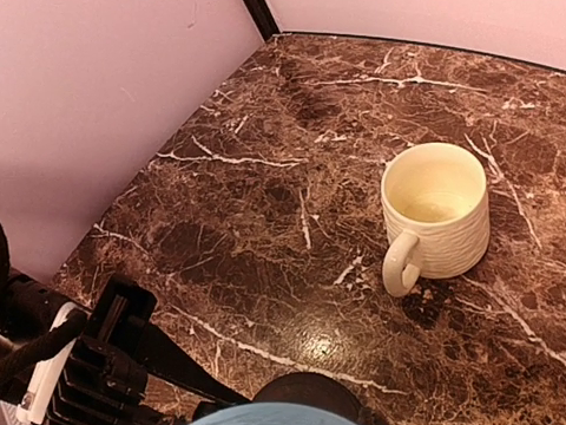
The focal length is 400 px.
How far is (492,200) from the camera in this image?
38.1 cm

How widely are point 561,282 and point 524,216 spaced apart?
80mm

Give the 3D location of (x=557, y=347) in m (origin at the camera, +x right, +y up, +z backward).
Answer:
(0.232, -0.110, -0.274)

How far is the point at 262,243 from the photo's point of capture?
0.462m

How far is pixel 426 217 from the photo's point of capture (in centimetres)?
36.9

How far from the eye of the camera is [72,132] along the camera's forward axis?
585 mm

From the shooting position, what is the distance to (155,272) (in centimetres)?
50.1

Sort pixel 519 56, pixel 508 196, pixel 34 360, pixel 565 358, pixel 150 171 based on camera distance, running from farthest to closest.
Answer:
pixel 150 171 > pixel 519 56 > pixel 508 196 > pixel 565 358 > pixel 34 360

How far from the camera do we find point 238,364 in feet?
1.249

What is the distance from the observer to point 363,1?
2.004ft

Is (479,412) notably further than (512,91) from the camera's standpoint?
No

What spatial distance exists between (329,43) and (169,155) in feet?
1.114

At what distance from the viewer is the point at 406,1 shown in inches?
21.96

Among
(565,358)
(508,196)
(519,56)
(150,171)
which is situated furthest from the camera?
(150,171)

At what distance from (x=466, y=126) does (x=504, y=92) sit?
84mm

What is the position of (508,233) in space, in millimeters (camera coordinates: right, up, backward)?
(220, -18, -353)

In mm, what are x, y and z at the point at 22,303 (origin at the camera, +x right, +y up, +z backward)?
(-135, -46, -176)

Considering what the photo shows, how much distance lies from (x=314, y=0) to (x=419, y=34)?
0.677ft

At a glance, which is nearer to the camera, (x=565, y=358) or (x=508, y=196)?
(x=565, y=358)

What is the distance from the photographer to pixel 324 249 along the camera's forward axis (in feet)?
1.396

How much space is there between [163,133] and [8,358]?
2.185 feet

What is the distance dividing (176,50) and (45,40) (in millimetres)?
244

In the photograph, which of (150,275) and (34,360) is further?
(150,275)
